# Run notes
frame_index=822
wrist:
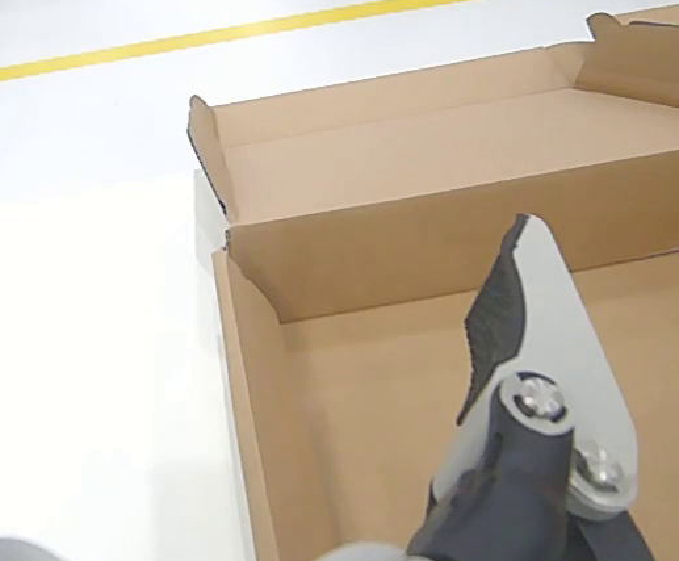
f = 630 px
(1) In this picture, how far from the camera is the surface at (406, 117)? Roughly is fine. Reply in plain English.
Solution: Looking through the camera, the surface at (406, 117) is about 52 cm away.
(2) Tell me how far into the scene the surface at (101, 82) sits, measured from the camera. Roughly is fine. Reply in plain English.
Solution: The camera is separated from the surface at (101, 82) by 190 cm.
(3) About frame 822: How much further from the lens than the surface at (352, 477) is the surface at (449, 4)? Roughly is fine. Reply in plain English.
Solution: The depth offset of the surface at (449, 4) relative to the surface at (352, 477) is 181 cm.
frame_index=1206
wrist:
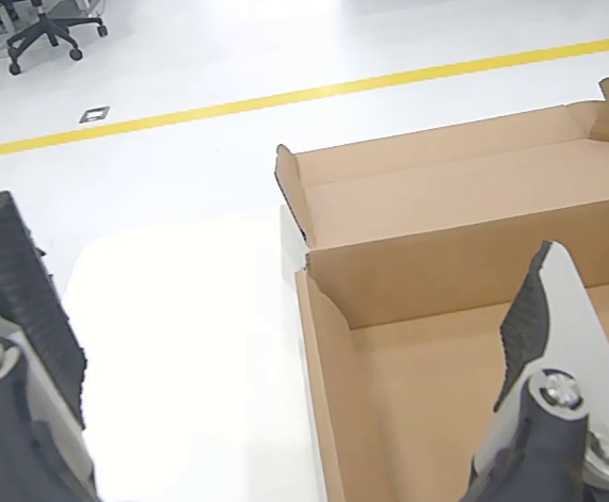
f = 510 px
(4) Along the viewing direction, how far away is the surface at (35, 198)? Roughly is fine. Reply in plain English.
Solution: The surface at (35, 198) lies at roughly 191 cm from the camera.
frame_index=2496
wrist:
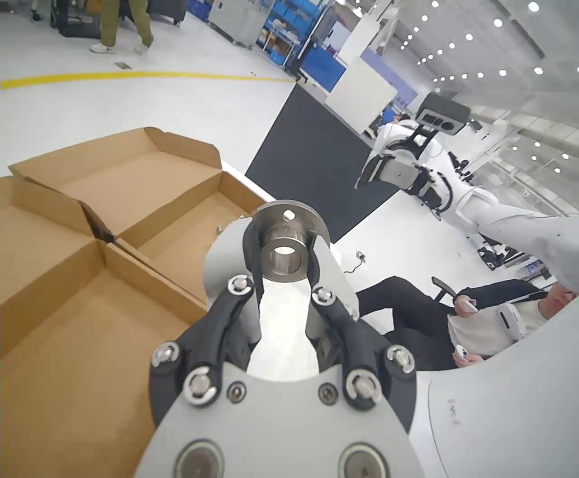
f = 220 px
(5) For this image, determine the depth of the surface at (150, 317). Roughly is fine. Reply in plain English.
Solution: The surface at (150, 317) is at a depth of 34 cm.
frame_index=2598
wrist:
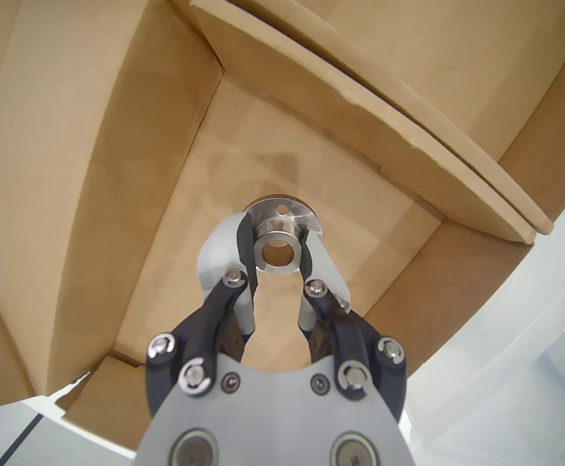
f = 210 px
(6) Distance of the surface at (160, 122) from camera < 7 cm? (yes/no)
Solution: no
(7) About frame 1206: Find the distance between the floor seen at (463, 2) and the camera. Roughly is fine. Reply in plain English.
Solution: The floor seen at (463, 2) sits 260 cm from the camera.
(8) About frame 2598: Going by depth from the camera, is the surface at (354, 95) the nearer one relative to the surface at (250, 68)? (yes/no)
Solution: yes
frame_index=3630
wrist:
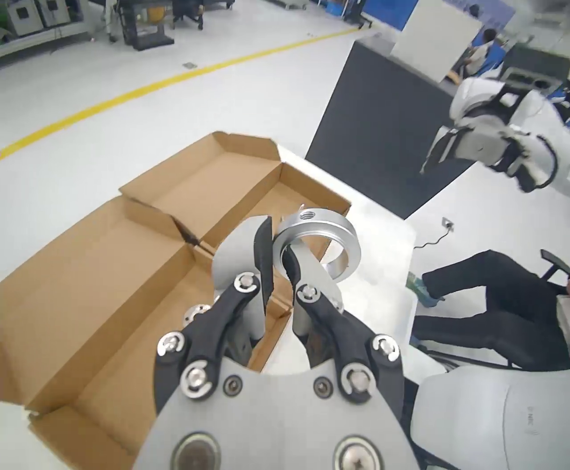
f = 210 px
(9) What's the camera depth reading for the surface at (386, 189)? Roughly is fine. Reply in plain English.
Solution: The surface at (386, 189) is at a depth of 123 cm.
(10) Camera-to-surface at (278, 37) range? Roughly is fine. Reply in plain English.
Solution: The camera sees the surface at (278, 37) at a depth of 337 cm.
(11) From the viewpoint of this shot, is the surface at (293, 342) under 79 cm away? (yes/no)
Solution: yes
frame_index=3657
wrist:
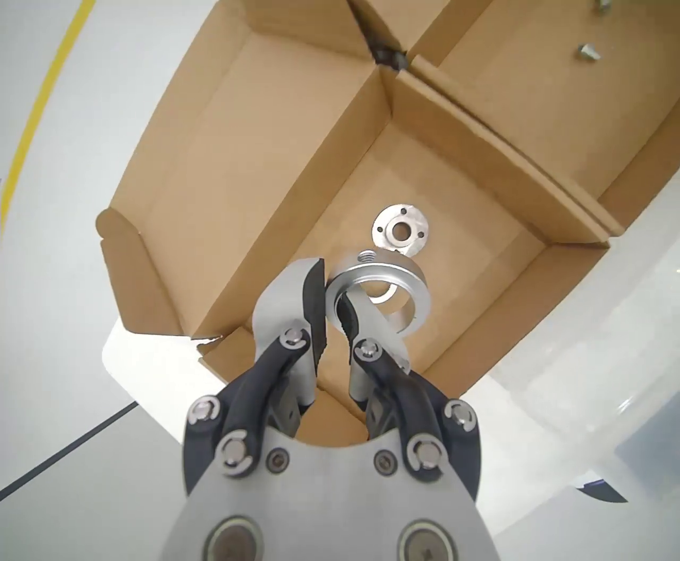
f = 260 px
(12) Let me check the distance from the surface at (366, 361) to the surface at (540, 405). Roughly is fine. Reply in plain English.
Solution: As the crow flies, the surface at (366, 361) to the surface at (540, 405) is 31 cm.
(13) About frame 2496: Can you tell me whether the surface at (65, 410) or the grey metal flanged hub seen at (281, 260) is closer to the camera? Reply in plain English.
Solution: Of the surface at (65, 410) and the grey metal flanged hub seen at (281, 260), nearest the camera position is the grey metal flanged hub seen at (281, 260).
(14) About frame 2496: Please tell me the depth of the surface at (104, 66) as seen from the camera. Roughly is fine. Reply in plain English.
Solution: Relative to the camera, the surface at (104, 66) sits at a depth of 182 cm.
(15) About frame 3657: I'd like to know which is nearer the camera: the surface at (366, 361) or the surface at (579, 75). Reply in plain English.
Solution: Between the surface at (366, 361) and the surface at (579, 75), the one more in the foreground is the surface at (366, 361).
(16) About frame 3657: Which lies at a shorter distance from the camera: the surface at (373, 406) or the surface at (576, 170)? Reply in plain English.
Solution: Between the surface at (373, 406) and the surface at (576, 170), the one more in the foreground is the surface at (373, 406).
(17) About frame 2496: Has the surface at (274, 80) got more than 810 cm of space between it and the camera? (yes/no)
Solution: no
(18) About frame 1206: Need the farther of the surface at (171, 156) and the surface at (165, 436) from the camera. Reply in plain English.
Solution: Given the surface at (171, 156) and the surface at (165, 436), the farther one from the lens is the surface at (171, 156).
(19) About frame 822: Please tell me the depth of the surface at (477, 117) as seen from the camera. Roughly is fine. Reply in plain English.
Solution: From where the picture was taken, the surface at (477, 117) is about 49 cm away.
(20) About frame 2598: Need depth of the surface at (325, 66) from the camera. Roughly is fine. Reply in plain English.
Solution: Seen from the camera, the surface at (325, 66) lies at a depth of 8 cm.
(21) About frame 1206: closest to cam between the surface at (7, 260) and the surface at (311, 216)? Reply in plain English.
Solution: Of the surface at (311, 216) and the surface at (7, 260), the one nearer the lens is the surface at (7, 260).
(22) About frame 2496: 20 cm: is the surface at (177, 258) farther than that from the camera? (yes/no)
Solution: yes
